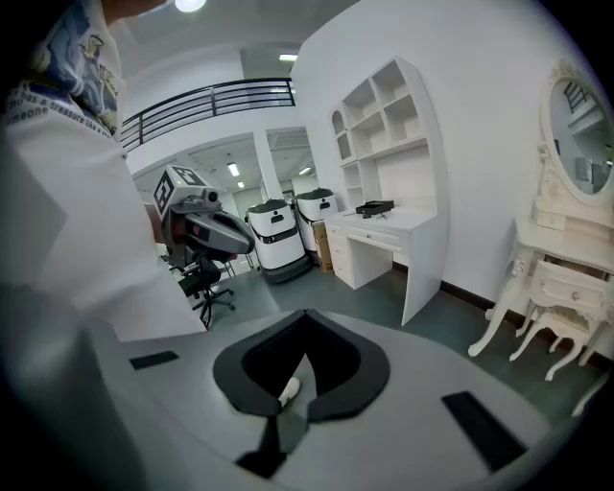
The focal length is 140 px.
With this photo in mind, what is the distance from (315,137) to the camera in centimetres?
222.8

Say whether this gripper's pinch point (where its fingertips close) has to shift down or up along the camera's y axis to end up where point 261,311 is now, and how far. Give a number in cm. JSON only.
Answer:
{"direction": "down", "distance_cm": 69.7}

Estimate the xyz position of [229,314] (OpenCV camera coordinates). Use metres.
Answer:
(-0.935, 0.842, 1.504)

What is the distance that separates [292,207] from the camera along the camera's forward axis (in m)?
2.024

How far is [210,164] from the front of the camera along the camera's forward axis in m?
3.104

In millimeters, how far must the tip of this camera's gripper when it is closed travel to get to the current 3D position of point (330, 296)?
1460

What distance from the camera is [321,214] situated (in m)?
1.904

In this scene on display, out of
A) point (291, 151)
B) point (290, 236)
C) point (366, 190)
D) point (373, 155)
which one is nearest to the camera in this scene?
point (373, 155)

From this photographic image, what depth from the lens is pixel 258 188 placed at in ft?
14.628

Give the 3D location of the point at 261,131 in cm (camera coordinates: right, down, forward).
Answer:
(-80.9, -190.5, 207.4)

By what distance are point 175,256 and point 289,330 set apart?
241 millimetres

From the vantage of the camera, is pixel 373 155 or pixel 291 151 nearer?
pixel 373 155

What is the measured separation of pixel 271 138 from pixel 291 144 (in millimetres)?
581

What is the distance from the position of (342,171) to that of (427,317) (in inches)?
76.25

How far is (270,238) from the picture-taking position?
1751 millimetres

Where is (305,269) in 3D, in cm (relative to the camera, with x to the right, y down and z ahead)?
(-4.5, 37.7, 201.8)

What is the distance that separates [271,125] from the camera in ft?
6.894

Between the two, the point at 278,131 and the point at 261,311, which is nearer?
the point at 261,311

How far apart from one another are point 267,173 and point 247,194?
248.5cm

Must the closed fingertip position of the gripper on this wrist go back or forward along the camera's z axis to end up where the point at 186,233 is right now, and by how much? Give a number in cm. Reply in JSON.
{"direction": "forward", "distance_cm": 7.7}

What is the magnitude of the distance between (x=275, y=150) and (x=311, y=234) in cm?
291.5

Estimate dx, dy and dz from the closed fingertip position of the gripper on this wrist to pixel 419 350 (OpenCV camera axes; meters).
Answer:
(0.060, -0.002, -0.057)

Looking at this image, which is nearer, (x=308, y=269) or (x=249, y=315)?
(x=249, y=315)

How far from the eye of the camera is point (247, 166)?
4.047 meters

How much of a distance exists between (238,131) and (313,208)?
185.6cm

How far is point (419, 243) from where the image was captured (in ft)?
2.345

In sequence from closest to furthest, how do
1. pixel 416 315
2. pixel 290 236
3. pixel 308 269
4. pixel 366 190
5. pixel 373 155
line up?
pixel 416 315 < pixel 373 155 < pixel 366 190 < pixel 290 236 < pixel 308 269
